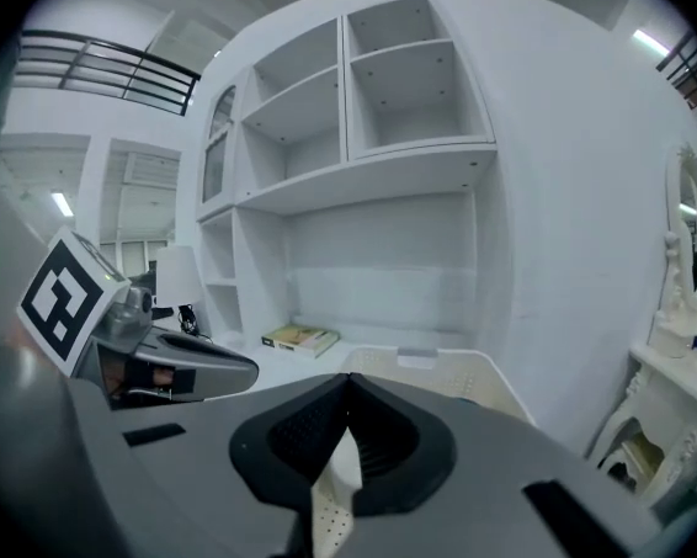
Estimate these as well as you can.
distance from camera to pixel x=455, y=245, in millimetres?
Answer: Somewhere near 502 millimetres.
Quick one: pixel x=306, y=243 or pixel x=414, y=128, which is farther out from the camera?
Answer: Looks like pixel x=306, y=243.
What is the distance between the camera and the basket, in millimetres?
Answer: The depth is 268 millimetres.
